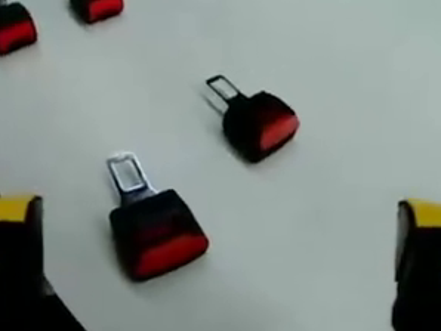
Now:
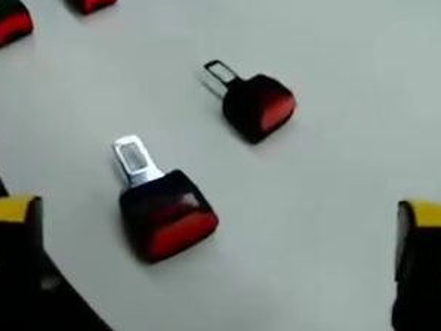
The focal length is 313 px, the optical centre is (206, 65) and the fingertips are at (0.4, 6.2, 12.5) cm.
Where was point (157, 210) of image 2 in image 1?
[148, 230]
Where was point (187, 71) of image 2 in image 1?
[189, 86]
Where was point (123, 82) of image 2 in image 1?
[124, 94]
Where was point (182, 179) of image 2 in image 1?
[175, 199]
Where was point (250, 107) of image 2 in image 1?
[250, 125]
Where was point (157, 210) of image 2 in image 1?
[148, 230]
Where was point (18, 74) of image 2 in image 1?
[21, 82]
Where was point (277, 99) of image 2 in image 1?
[278, 118]
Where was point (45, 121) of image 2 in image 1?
[44, 132]
